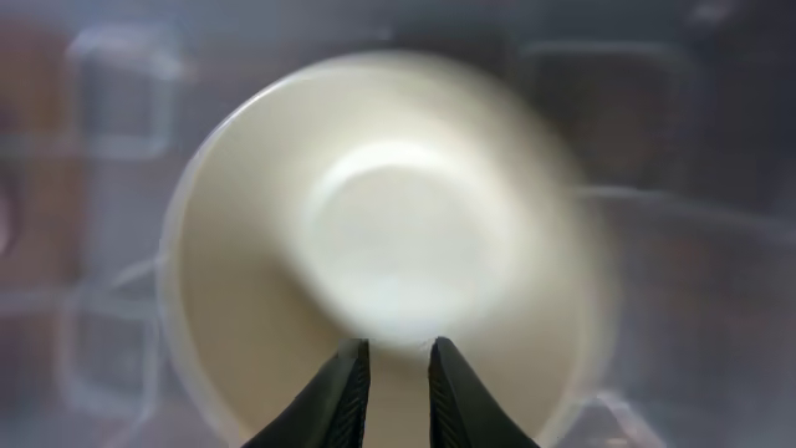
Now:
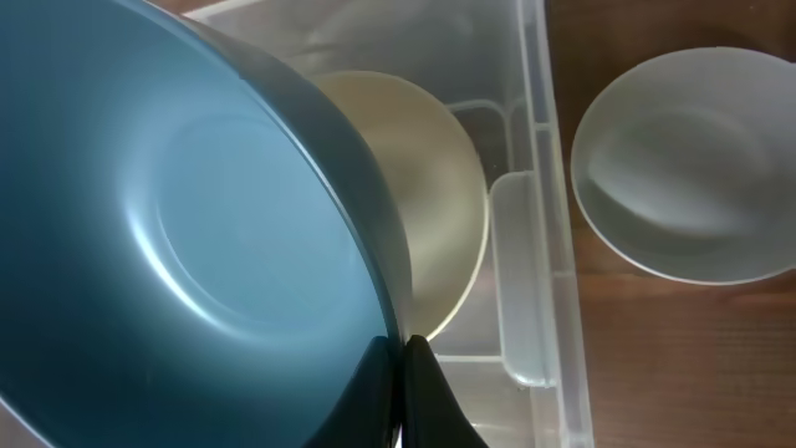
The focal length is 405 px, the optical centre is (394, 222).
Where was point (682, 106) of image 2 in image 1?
out of view
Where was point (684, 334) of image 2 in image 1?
out of view
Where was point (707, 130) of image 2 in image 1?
out of view
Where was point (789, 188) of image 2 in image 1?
out of view
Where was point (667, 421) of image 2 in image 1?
out of view
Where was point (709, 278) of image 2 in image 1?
out of view
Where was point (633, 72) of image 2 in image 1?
out of view
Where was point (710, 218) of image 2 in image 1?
out of view
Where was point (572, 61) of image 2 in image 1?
out of view
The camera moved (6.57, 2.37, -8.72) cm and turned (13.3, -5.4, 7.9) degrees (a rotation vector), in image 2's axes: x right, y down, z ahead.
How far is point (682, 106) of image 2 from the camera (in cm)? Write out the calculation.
Match in image 1: out of view, so can't triangulate
Estimated depth ≈ 24.1 cm
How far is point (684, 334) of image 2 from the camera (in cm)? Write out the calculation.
Match in image 1: out of view, so can't triangulate
Estimated depth ≈ 22.7 cm
